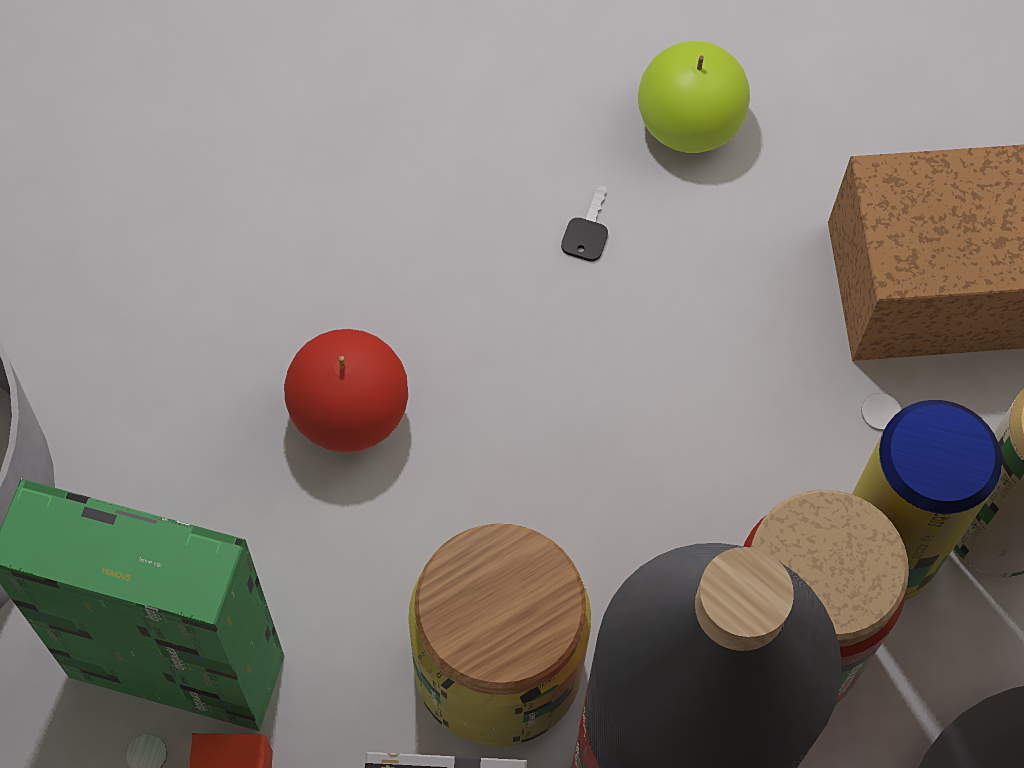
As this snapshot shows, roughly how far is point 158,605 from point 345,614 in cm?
18.8

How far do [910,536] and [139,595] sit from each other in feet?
1.107

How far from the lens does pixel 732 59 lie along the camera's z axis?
100.7 cm

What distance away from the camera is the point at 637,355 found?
0.988m

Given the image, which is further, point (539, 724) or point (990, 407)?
point (990, 407)

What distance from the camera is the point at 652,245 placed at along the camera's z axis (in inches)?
39.95

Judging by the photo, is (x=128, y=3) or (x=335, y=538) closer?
(x=335, y=538)

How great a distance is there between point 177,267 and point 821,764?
0.415 m

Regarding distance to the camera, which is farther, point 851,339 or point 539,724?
point 851,339

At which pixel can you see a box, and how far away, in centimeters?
(142, 603), 75.3 centimeters

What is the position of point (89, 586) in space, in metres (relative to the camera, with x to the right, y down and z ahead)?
(-0.167, 0.080, 0.755)

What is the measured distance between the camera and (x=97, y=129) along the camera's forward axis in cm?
103.8

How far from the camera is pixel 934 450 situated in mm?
824

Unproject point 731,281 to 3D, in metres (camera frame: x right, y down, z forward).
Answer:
(0.116, -0.054, 1.007)

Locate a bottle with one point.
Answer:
(710, 665)

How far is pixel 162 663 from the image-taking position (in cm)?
83.2

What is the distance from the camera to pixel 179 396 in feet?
3.198

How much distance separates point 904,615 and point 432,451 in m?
0.247

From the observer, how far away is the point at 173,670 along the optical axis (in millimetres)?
838
